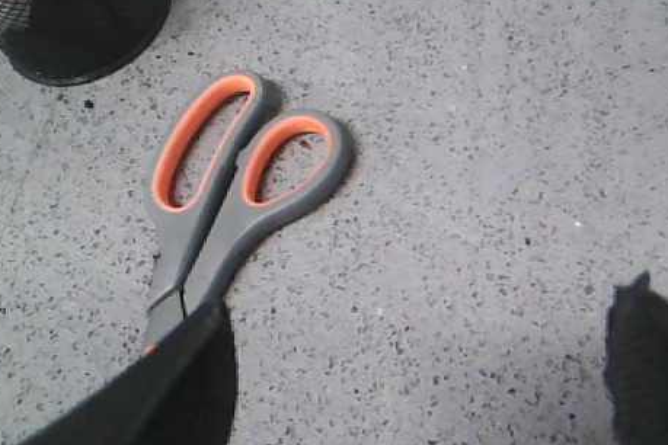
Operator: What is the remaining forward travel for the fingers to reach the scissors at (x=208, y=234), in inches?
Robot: Approximately 5.7in
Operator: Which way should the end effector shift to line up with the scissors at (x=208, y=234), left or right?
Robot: Left
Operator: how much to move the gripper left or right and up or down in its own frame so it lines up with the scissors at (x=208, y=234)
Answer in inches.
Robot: Left 3.2in and down 2.1in
